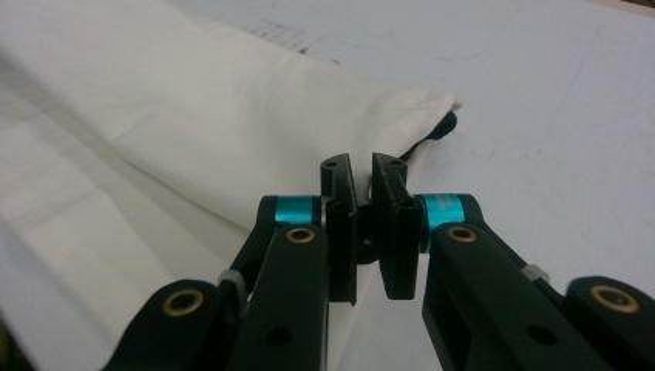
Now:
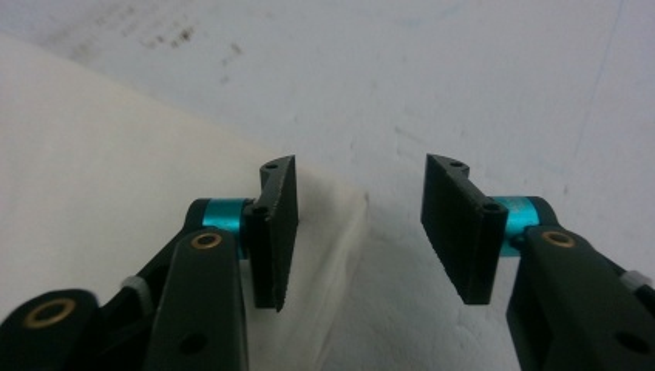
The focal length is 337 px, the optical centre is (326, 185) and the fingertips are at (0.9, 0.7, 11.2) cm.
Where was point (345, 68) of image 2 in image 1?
[405, 80]
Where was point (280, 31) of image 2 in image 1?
[362, 57]
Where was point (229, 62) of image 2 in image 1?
[331, 69]
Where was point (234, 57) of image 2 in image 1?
[334, 67]
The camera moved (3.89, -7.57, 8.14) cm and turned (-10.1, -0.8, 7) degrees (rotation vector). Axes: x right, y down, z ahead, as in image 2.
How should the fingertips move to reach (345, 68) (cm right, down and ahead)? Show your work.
Same point in image 1: (405, 80)
Lens distortion: small
With the camera's turn undone = (405, 80) rotated by (10.1, 0.8, -7) degrees = (398, 0)
Disparity in y = 0 − 68 = -68 px
Pixels from centre = 0 − 185 = -185 px
Depth = (focal length × move down − pixels from centre × move ahead) / disparity = (337 × (-7.57) − (-185) × 8.14) / (-68) = (-2551.09 − (-1505.9)) / (-68) = -1045.19 / (-68) = 15.4 cm
Right of the camera = (x − centre x) × depth / focal length = (345 − 326) × 15.4 / 337 = 0.9 cm
Down from the camera = (y − centre y) × depth / focal length = (68 − 185) × 15.4 / 337 = -5.3 cm
Offset = (right, down, depth) − fingertips = (0.9, -5.3, 15.4) − (0.9, 0.7, 11.2) = (0.0, -6.0, 4.2) cm
Between the fingers? no
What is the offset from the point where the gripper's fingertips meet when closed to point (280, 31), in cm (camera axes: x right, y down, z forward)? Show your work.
Same point in image 1: (362, 57)
Lens distortion: small
With the camera's turn undone = (362, 57) rotated by (10.1, 0.8, -7) degrees = (349, -21)
Disparity in x = 349 − 280 = 69 px
Pixels from centre = 349 − 326 = 23 px
Depth = (focal length × move right − pixels from centre × move ahead) / disparity = (337 × 3.89 − 23 × 8.14) / 69 = (1310.93 − 187.22) / 69 = 1123.71 / 69 = 16.3 cm
Right of the camera = (x − centre x) × depth / focal length = (280 − 326) × 16.3 / 337 = -2.2 cm
Down from the camera = (y − centre y) × depth / focal length = (31 − 185) × 16.3 / 337 = -7.4 cm
Offset = (right, down, depth) − fingertips = (-2.2, -7.4, 16.3) − (0.9, 0.7, 11.2) = (-3.1, -8.1, 5.1) cm
Between the fingers? no
